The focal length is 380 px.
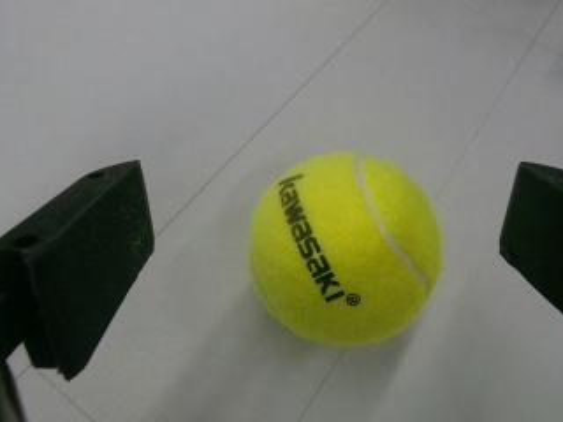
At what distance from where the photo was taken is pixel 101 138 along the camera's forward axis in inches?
7.34

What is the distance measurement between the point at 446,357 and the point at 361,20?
19.6 cm

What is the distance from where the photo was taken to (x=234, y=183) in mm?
180

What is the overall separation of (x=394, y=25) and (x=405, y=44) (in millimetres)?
17

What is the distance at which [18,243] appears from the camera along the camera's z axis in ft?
0.210

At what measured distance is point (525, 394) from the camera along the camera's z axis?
0.482 feet

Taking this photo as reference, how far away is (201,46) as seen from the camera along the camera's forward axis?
0.215 meters

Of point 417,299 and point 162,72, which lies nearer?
point 417,299

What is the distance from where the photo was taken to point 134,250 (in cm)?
8.6

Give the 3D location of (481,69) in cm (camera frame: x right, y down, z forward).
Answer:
(12.0, -8.5, 22.1)

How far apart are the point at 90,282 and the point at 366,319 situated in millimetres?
72

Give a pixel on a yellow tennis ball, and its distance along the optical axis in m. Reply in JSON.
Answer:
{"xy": [345, 247], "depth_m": 0.104}

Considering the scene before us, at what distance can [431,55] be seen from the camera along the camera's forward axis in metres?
0.224

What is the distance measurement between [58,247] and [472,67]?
23.7 cm

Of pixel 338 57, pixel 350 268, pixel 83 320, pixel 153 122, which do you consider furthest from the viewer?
pixel 338 57

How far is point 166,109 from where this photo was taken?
0.196 meters

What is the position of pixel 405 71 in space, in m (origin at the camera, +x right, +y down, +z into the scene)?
(0.072, -0.081, 0.217)

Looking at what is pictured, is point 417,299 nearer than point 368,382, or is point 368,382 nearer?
point 417,299
